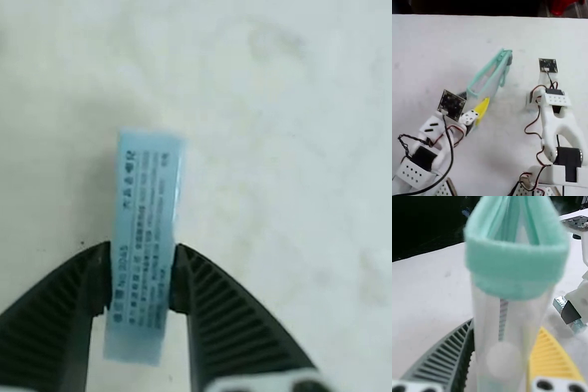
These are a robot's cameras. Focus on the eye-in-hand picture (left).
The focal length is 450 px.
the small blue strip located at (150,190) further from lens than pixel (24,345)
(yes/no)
yes
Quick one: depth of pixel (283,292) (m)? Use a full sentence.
Along the camera's viewing axis, pixel (283,292) is 0.140 metres out.
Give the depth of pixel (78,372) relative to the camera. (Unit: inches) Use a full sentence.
Looking through the camera, pixel (78,372) is about 3.7 inches away.
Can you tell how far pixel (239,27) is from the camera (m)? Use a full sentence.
From where the picture was taken, pixel (239,27) is about 0.129 metres away.
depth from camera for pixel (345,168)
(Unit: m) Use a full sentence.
The depth of pixel (345,168) is 0.136 metres.
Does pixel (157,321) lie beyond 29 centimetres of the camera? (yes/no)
no
